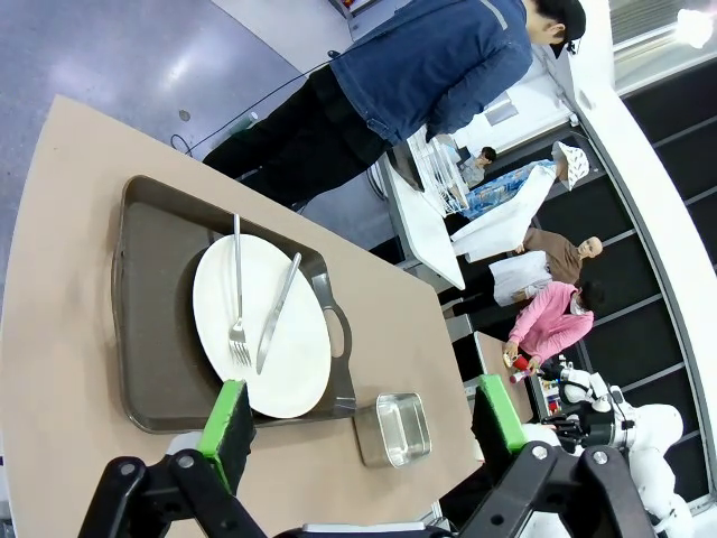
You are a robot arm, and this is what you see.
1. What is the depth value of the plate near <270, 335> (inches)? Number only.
20.8
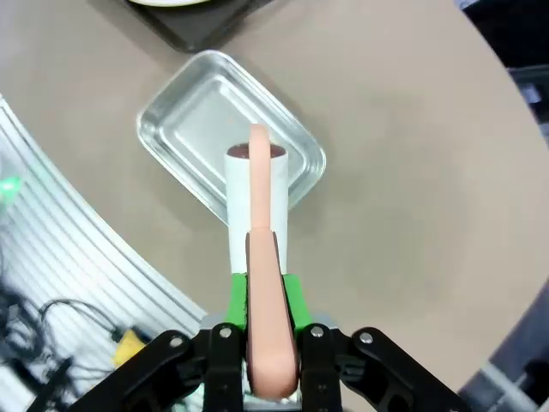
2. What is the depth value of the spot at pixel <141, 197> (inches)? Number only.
14.1
